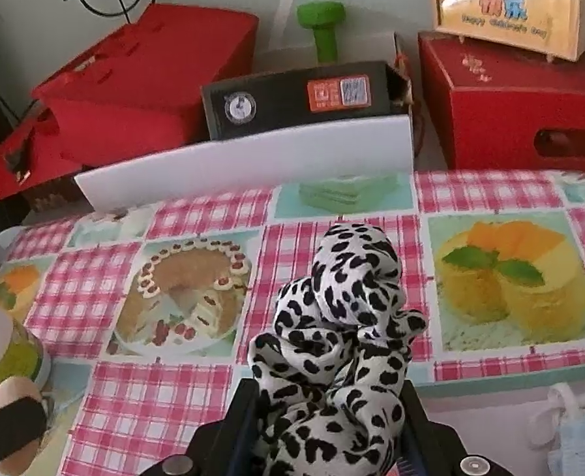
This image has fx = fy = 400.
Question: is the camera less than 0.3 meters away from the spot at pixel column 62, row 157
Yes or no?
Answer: No.

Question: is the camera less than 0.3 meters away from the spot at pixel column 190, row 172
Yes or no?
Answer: No.

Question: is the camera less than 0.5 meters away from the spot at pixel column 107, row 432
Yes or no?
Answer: Yes.

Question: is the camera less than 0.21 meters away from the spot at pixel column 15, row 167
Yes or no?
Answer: No.

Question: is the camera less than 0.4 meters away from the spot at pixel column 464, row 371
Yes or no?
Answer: Yes.

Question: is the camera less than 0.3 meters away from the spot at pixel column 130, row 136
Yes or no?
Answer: No.

